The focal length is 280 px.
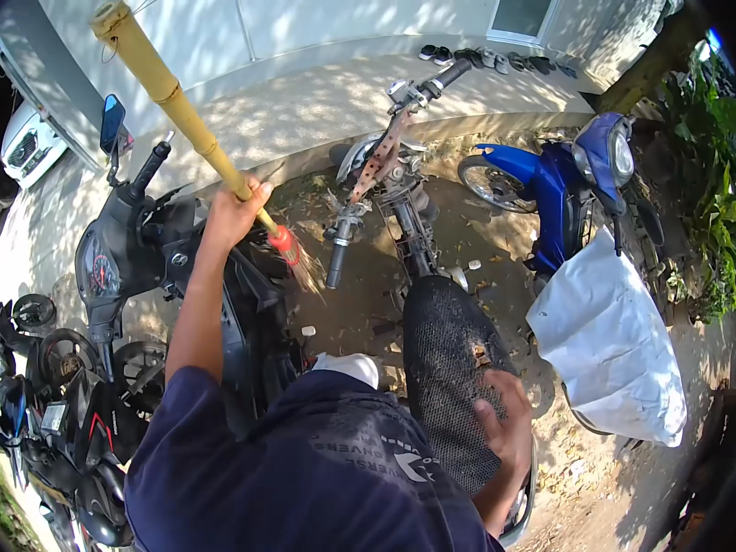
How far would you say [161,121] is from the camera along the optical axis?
132.8cm

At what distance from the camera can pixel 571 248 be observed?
990mm

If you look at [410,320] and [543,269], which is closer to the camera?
[410,320]

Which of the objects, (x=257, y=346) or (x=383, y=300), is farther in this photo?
(x=383, y=300)

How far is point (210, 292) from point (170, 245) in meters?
0.358

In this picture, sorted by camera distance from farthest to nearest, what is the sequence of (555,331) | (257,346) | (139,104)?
(139,104), (555,331), (257,346)

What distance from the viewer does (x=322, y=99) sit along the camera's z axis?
4.494 feet

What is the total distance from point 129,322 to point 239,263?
115.2cm

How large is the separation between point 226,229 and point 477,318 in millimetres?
641

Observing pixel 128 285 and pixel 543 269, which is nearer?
pixel 128 285

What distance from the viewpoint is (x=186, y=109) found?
0.146m

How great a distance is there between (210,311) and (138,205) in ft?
1.063

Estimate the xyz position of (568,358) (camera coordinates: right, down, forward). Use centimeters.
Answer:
(88.0, 36.0, 96.9)

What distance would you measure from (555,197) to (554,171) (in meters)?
0.113

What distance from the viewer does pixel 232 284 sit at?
826 mm

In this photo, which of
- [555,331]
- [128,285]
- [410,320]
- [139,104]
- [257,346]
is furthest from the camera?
[139,104]

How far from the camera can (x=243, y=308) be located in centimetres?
88.0

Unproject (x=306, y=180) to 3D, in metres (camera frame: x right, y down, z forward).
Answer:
(-0.353, -0.556, 1.552)

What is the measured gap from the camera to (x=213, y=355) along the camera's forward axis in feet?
1.071

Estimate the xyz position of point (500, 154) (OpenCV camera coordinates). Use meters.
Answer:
(0.602, -0.533, 1.082)

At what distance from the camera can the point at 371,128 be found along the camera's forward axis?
52.79 inches

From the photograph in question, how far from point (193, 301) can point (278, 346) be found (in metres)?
0.717

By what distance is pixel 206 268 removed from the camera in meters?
0.309
